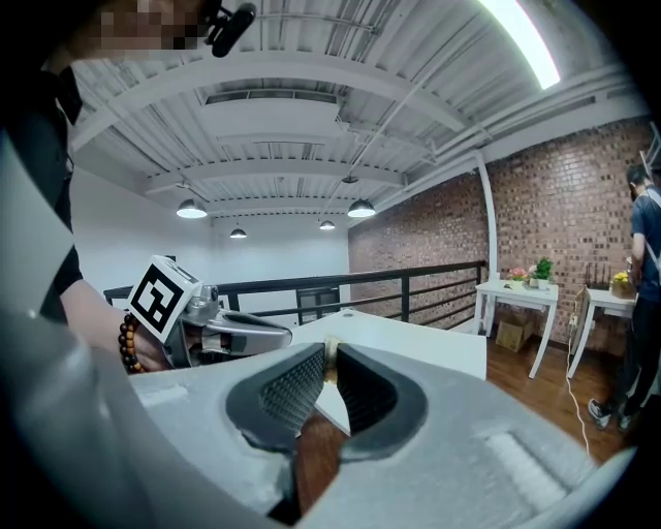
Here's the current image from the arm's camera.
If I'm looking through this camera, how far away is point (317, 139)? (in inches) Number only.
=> 65.3
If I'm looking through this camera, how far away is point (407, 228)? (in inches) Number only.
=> 132.4
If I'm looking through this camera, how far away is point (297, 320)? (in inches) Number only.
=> 241.1
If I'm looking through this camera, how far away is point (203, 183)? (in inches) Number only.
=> 109.8
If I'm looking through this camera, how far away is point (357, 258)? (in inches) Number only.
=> 240.1
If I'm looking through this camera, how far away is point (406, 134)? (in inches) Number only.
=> 71.6
